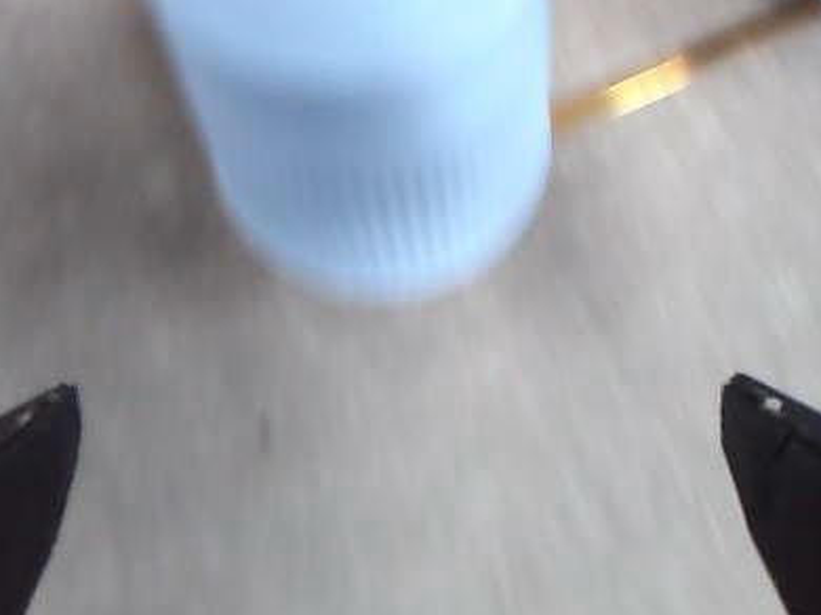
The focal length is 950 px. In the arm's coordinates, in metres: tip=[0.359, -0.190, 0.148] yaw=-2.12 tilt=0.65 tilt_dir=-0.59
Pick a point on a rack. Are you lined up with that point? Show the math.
Rack: pixel (643, 91)
Where the gripper would land if lowered straight down: (389, 460)
Error right in the picture ≈ 0.076 m
Error up in the picture ≈ 0.108 m
Picture right, in the arm's axes = (cos(yaw), sin(yaw)) = (cos(-2.12), sin(-2.12)) = (-0.522, -0.853)
Picture up, in the arm's axes = (-sin(yaw), cos(yaw)) = (0.853, -0.522)
Move = error right × picture right + error up × picture up = 0.076 × (-0.522, -0.853) + 0.108 × (0.853, -0.522) = (0.052, -0.121) m
Goal = tip + move = (0.359, -0.190) + (0.052, -0.121) = (0.411, -0.311) m
Length of the move = √(0.052² + (-0.121)²) = 0.132 m
Lined up (within 0.02 m)? 0.132 ≥ 0.02, so no
